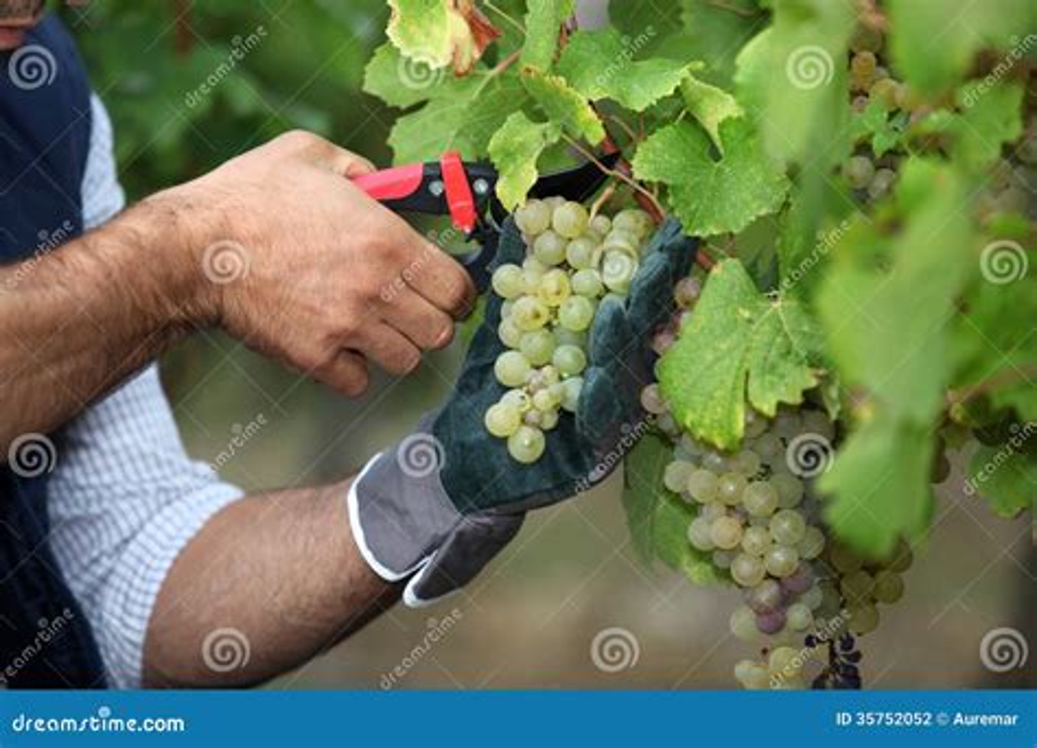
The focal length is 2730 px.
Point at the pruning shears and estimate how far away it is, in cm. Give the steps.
Location: (473, 197)
Opposite edges: (362, 189), (596, 191)
Size in the image = √((596 − 362)² + (191 − 189)²) = 234 px
Actual size ≈ 10.9 cm
Distance from the camera = focal length × actual size / size in the image = 2730 × 10.9 / 234 = 127.2 cm
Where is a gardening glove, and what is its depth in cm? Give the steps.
Location: (475, 469)
Opposite edges: (379, 574), (694, 254)
Size in the image = √((694 − 379)² + (574 − 254)²) = 449 px
Actual size ≈ 21.5 cm
Distance from the camera = focal length × actual size / size in the image = 2730 × 21.5 / 449 = 130.7 cm
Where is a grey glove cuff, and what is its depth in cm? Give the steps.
Location: (421, 523)
Opposite edges: (368, 462), (471, 578)
Size in the image = √((471 − 368)² + (578 − 462)²) = 155 px
Actual size ≈ 7.9 cm
Distance from the camera = focal length × actual size / size in the image = 2730 × 7.9 / 155 = 139.1 cm
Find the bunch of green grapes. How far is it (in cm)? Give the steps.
Location: (556, 311)
Opposite edges: (510, 453), (587, 213)
Size in the image = √((587 − 510)² + (453 − 213)²) = 252 px
Actual size ≈ 11.5 cm
Distance from the camera = focal length × actual size / size in the image = 2730 × 11.5 / 252 = 124.6 cm
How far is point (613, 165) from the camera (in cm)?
125.2
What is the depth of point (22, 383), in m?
1.353
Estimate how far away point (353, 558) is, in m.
1.443
